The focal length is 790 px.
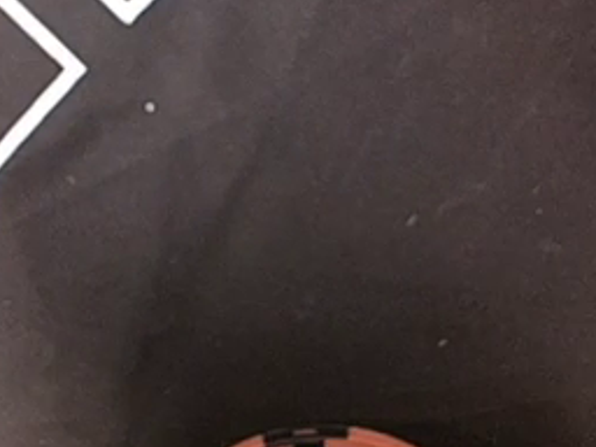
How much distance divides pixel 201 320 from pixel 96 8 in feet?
0.113

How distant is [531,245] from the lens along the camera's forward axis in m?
0.083

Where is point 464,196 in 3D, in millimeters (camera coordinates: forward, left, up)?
(81, -17, 3)

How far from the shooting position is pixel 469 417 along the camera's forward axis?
0.091 m

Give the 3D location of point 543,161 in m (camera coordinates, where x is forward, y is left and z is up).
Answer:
(0.081, -0.026, 0.006)

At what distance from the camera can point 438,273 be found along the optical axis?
0.084m

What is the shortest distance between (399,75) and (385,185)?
0.011 m

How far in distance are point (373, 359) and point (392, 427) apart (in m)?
0.010

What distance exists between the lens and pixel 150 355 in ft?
0.283

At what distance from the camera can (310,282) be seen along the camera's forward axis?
84mm

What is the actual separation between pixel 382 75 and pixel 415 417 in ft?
0.133

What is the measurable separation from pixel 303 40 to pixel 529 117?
0.025m

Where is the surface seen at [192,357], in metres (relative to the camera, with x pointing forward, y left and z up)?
(0.087, 0.012, -0.015)

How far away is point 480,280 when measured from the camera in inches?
3.33

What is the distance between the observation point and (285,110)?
78mm

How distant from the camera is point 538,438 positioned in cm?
9.3

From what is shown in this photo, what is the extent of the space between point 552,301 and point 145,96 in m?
0.050

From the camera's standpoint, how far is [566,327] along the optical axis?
0.087 m
